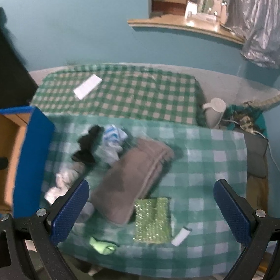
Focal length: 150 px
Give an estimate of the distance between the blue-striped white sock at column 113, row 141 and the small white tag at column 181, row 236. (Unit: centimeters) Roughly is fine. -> Best guess: 26 cm.
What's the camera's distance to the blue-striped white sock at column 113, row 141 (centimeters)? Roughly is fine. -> Maybe 33 cm.
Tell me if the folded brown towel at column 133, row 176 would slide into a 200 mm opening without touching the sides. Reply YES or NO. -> YES
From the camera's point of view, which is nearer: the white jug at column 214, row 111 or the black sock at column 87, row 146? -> the black sock
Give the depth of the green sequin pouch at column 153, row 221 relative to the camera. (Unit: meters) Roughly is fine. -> 0.29 m.
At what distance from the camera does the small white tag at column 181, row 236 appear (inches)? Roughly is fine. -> The small white tag at column 181, row 236 sits about 11 in away.
